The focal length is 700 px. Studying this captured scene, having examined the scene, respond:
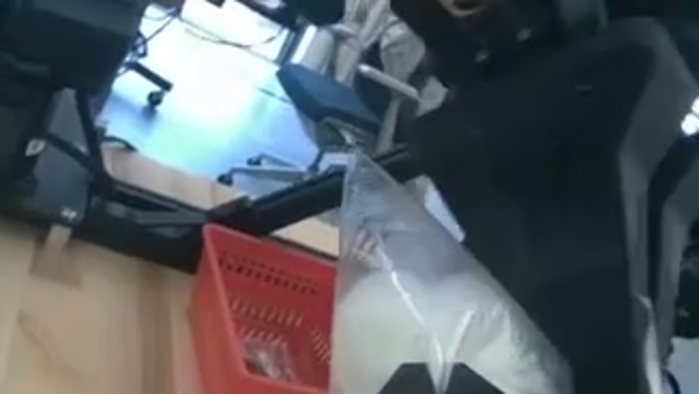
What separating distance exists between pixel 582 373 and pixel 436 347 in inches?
1.53

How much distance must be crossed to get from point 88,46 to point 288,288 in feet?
0.649

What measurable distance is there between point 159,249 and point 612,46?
40.2 centimetres

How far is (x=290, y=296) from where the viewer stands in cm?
49.0

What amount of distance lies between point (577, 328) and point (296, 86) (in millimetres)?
3034

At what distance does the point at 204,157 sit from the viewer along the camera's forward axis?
10.008 ft

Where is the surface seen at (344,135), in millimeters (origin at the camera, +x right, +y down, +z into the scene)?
(-22, -258, 3070)

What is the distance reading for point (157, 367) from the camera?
39.4cm

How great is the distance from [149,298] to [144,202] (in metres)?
0.098

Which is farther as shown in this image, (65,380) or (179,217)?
(179,217)

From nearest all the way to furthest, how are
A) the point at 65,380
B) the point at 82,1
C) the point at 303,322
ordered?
the point at 65,380 → the point at 82,1 → the point at 303,322

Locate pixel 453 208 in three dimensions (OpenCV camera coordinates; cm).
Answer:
(2.4, 0.3, 16.4)

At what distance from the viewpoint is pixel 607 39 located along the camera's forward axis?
0.474ft

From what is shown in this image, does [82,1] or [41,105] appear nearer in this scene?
[82,1]

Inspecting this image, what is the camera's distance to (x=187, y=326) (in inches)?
17.51

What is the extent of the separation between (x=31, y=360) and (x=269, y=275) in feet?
0.554

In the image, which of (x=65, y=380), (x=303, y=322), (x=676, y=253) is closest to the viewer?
(x=676, y=253)

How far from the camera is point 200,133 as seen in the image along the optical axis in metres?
3.305

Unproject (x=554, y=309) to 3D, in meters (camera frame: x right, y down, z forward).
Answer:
(0.043, 0.024, 0.143)

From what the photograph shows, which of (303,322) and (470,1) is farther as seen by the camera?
(303,322)

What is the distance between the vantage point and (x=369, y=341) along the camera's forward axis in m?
0.122

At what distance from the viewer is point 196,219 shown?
51.1 centimetres

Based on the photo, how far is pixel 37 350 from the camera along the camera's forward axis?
359 millimetres
